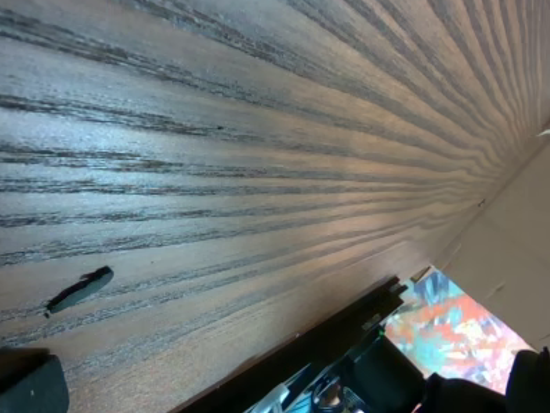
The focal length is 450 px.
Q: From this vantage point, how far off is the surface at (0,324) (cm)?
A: 7.6cm
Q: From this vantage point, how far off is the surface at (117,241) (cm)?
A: 8.3cm
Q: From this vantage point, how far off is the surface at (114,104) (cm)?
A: 6.1cm
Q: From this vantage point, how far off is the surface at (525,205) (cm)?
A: 71.1cm
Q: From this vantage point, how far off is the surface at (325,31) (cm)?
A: 8.3cm
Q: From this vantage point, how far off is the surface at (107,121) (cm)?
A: 6.2cm
